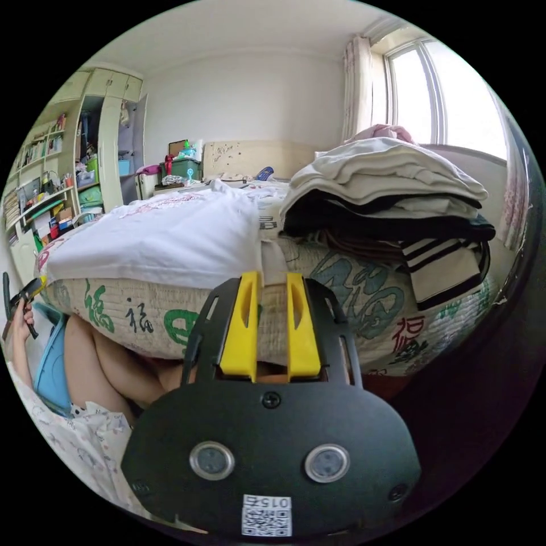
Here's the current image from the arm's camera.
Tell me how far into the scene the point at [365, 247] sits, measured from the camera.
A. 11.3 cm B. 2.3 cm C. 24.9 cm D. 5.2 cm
C. 24.9 cm
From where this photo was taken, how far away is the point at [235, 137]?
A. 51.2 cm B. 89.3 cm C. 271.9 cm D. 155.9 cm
C. 271.9 cm
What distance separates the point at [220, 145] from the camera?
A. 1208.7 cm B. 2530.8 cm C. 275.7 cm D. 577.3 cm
C. 275.7 cm
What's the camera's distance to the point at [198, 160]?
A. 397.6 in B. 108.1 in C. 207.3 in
B. 108.1 in
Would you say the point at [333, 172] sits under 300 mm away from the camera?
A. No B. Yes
B. Yes
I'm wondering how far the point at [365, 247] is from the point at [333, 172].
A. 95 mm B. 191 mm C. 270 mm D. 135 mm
D. 135 mm
